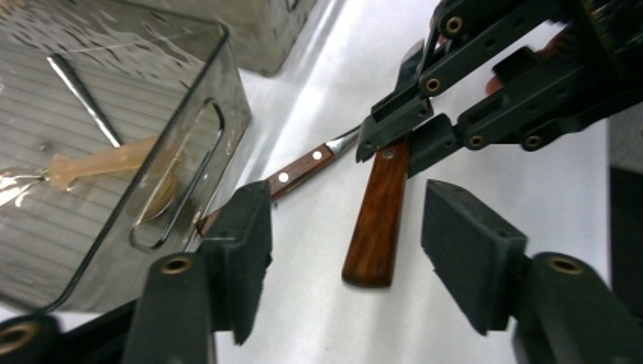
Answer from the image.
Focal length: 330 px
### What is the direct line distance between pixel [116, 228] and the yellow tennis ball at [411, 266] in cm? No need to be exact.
no yellow tennis ball visible

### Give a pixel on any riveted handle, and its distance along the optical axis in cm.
[299, 172], 21 cm

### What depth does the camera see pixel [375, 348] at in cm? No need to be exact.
18 cm

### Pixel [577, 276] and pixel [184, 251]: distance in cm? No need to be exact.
19 cm

